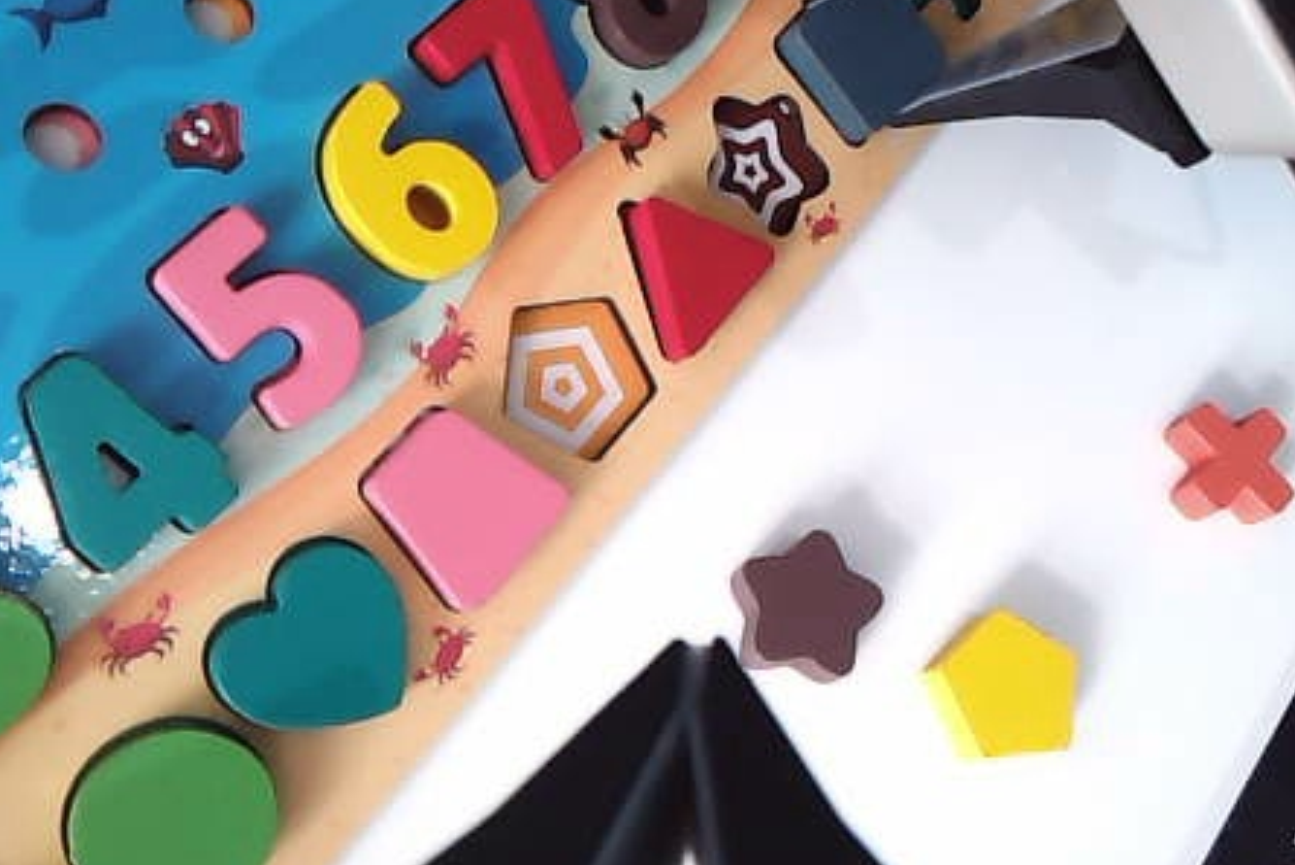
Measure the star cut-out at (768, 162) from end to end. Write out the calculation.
True span ≈ 3.3 cm
Endpoints: (768, 97), (768, 234)
Span in pixels = 234 - 97 = 137 px
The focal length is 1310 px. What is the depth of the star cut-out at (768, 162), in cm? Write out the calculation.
Distance = focal length * true span / span in pixels = 1310 * 3.3 / 137 = 31.6 cm
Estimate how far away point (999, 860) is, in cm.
30.6
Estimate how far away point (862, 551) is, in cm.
31.3
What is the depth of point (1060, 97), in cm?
29.6
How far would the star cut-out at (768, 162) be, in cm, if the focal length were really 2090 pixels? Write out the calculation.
Distance = focal length * true span / span in pixels = 2090 * 3.3 / 137 = 50.3 cm
